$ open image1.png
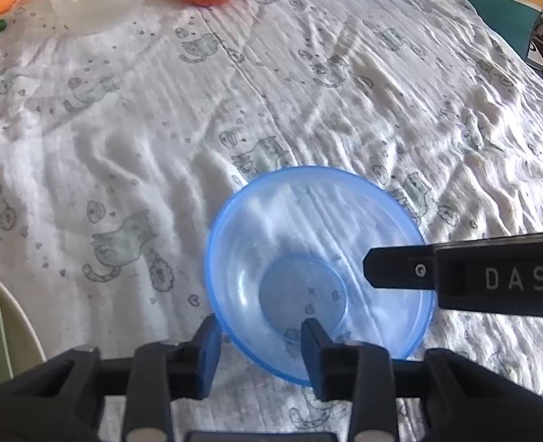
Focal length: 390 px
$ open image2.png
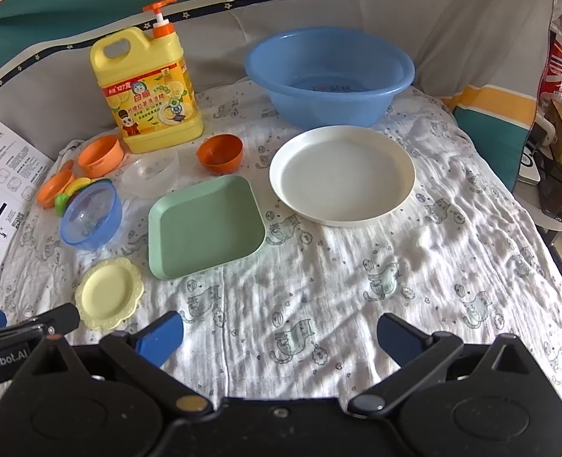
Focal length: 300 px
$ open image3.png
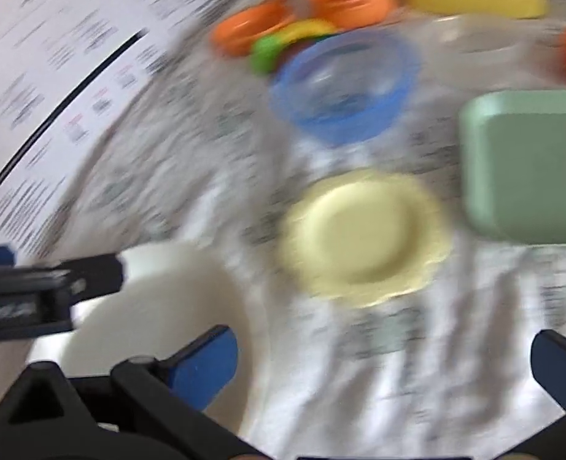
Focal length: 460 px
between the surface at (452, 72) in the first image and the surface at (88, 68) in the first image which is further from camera The surface at (452, 72) in the first image.
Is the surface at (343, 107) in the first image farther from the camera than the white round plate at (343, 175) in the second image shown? No.
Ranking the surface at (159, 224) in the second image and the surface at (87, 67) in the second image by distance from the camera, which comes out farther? The surface at (87, 67) in the second image.
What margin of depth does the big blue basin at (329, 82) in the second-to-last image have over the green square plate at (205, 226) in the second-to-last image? 17.7 centimetres.
